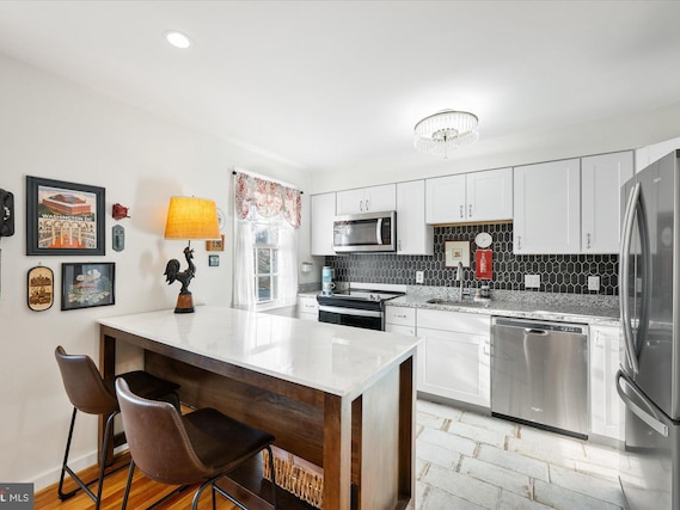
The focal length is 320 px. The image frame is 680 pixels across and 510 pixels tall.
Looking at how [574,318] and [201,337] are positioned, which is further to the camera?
[574,318]

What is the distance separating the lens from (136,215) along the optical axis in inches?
89.8

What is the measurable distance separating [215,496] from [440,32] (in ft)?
8.62

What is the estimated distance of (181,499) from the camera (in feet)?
5.81

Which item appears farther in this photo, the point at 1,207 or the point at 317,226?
the point at 317,226

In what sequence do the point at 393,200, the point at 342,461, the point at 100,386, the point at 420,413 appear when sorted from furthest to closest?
the point at 393,200 > the point at 420,413 > the point at 100,386 > the point at 342,461

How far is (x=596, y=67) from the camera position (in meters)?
1.91

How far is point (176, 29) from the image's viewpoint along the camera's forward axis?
1.55 metres

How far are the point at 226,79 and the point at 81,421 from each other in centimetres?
235

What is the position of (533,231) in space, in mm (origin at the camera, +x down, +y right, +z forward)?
(-207, 1676, 2842)

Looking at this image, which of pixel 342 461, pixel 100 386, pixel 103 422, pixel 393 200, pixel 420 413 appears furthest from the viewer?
pixel 393 200

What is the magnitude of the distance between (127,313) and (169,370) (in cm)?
50

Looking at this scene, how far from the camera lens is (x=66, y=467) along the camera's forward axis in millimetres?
1740

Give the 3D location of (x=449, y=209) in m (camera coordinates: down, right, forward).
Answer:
(-0.45, 1.08, 3.22)

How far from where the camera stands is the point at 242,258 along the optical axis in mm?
3053

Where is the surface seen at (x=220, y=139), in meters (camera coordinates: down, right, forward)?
(-1.05, -1.08, 2.90)

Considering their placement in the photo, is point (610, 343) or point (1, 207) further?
point (610, 343)

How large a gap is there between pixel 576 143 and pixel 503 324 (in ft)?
5.26

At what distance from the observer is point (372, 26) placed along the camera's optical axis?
1559mm

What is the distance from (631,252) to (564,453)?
1.55 meters

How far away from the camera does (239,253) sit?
3.03m

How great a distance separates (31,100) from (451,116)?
8.53 ft

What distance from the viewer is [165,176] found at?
8.07ft
